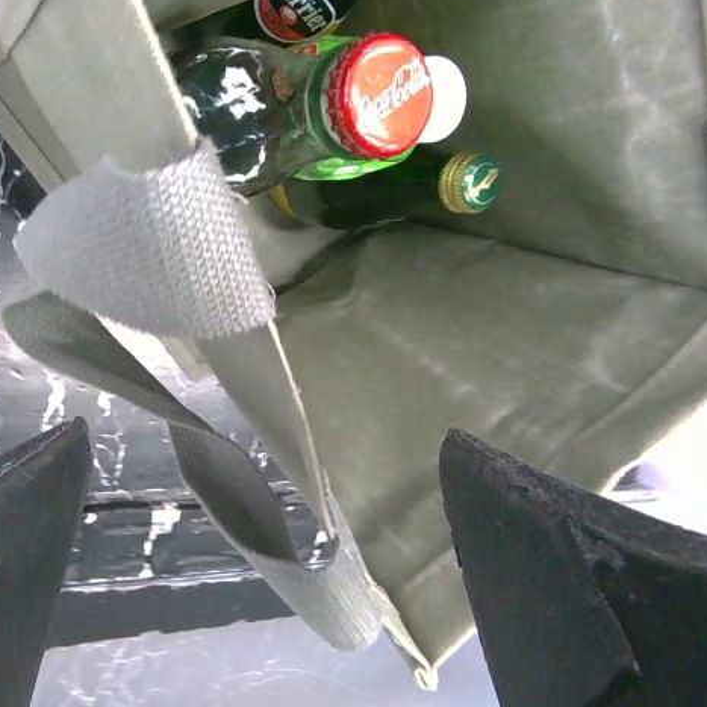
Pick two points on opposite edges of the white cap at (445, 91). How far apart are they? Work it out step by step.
True size ≈ 2.8 cm
Opposite edges: (441, 140), (448, 59)
Size in the image = √((448 − 441)² + (140 − 59)²) = 81 px
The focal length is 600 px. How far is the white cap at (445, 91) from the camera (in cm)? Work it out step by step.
Distance from the camera = focal length × true size ÷ size in the image = 600 × 2.8 ÷ 81 = 20.7 cm
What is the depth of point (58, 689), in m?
0.479
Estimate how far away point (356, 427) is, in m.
0.312
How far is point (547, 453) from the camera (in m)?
0.245
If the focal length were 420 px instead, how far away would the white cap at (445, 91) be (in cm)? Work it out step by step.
Distance from the camera = focal length × true size ÷ size in the image = 420 × 2.8 ÷ 81 = 14.5 cm
